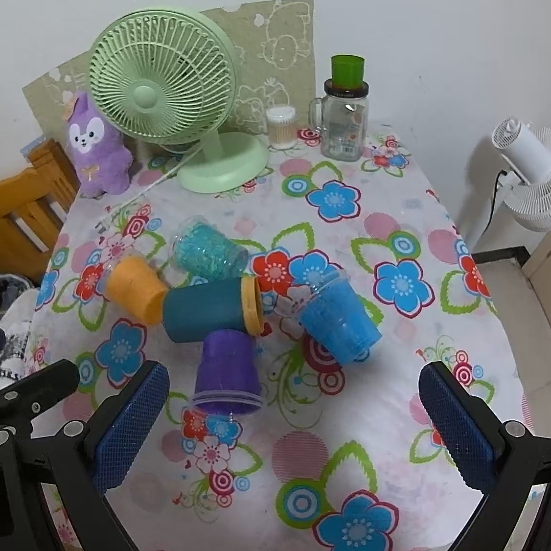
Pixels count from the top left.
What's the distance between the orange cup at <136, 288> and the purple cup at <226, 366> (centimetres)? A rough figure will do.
I'd say 15 cm.
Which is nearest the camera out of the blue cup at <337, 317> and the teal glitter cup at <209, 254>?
The blue cup is closer to the camera.
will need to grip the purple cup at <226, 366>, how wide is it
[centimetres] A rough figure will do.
That'd be about 6 cm.
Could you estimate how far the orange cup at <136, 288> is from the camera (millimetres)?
Estimated at 321 mm.
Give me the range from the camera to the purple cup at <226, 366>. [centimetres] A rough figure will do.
Its depth is about 26 cm.
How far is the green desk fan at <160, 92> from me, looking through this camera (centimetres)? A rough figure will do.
The camera is 28 cm from the green desk fan at <160, 92>.
